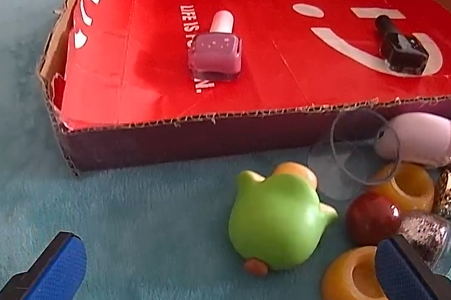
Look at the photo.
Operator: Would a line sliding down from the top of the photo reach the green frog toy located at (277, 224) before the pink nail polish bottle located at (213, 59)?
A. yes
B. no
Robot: B.
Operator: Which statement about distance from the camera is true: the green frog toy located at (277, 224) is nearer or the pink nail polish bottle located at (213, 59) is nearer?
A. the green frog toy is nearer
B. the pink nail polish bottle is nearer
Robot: A.
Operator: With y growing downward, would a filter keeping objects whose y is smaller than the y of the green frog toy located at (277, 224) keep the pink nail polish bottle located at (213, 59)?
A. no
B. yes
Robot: B.
